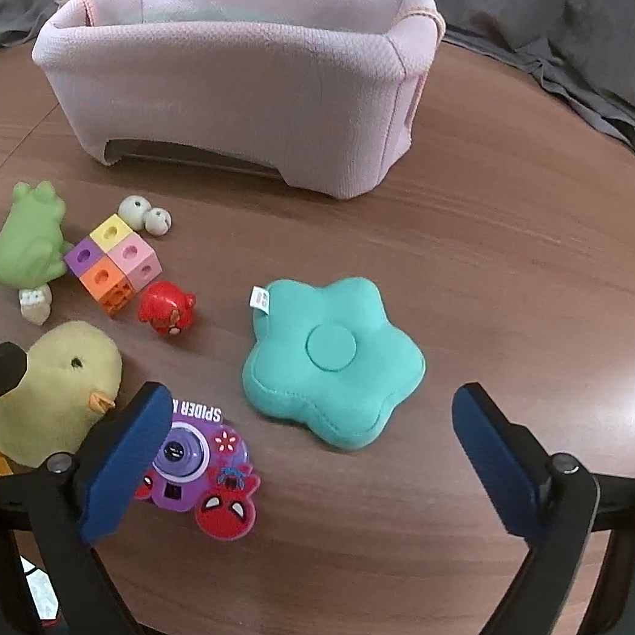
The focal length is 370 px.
Would rotating the camera to the left push the yellow duck further from the centre of view? Answer: no
If the robot turns its camera a little to the right, does the yellow duck move toward the middle of the view? Answer: no
